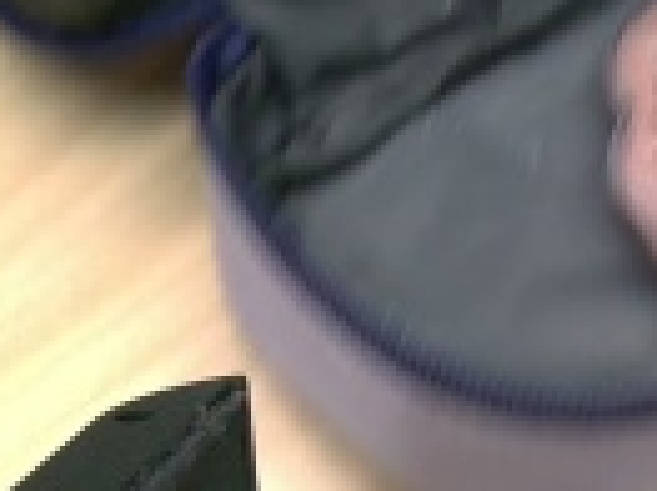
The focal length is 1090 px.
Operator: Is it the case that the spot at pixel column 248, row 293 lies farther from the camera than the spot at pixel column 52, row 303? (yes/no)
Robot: no
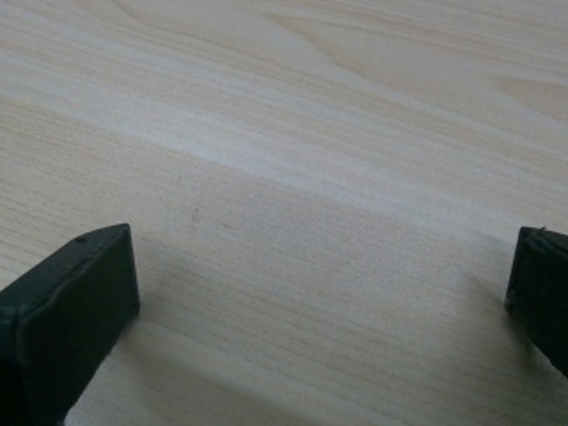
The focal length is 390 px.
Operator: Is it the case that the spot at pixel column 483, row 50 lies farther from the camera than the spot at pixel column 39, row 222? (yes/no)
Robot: yes
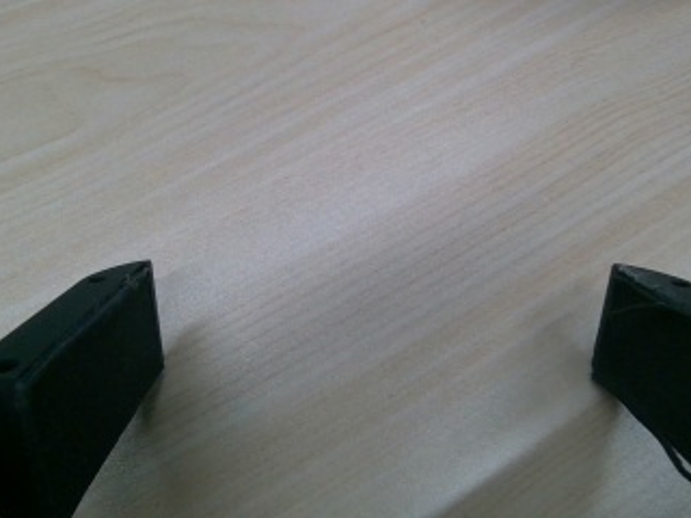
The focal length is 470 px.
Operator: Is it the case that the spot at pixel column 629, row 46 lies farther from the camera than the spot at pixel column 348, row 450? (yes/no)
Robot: yes
